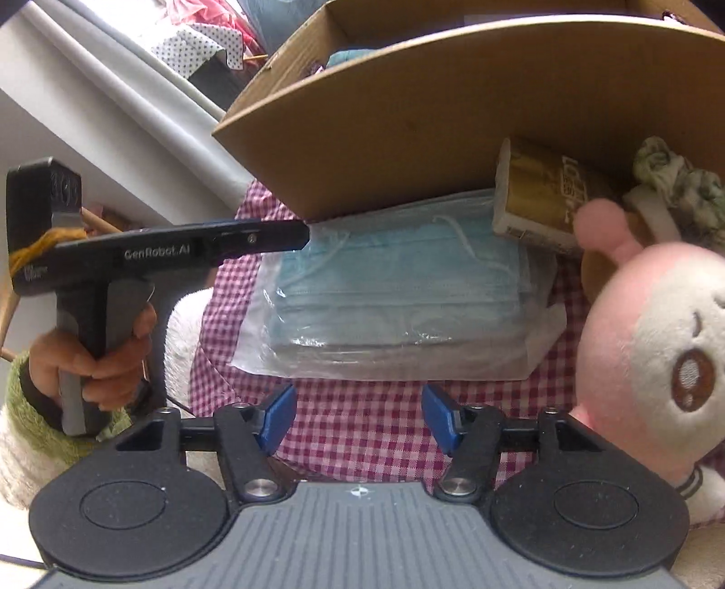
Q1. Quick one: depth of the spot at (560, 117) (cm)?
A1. 12.7 cm

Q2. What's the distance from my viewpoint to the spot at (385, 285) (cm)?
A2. 21.3 cm

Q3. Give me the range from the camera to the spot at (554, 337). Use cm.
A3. 15.3 cm

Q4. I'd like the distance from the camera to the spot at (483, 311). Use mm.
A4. 174 mm

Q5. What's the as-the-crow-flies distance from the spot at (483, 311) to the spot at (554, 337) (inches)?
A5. 1.6 in

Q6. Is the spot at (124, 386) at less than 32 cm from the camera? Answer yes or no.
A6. Yes

